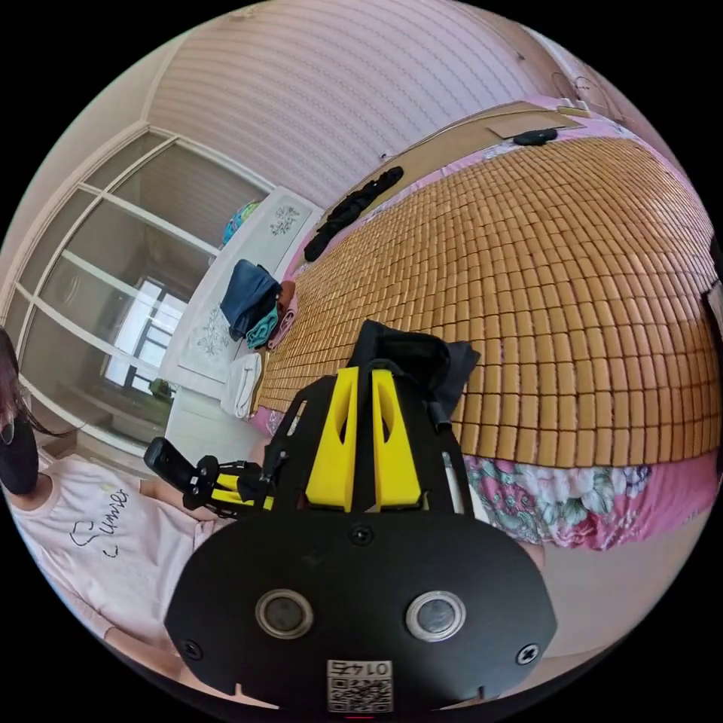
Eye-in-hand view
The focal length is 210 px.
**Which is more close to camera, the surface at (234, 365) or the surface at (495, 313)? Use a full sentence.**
Comparing the surface at (234, 365) and the surface at (495, 313), the smaller distance from the camera belongs to the surface at (495, 313).

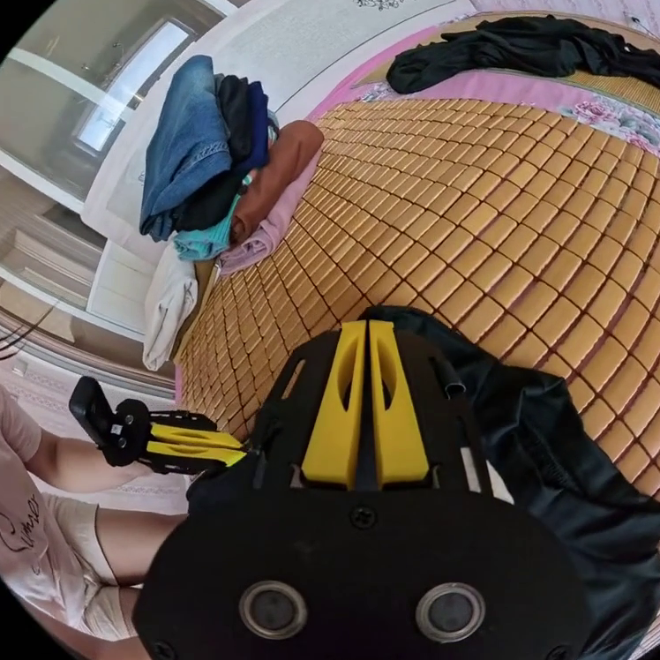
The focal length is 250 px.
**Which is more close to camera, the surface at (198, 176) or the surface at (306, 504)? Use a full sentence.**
Comparing the surface at (198, 176) and the surface at (306, 504), the smaller distance from the camera belongs to the surface at (306, 504).

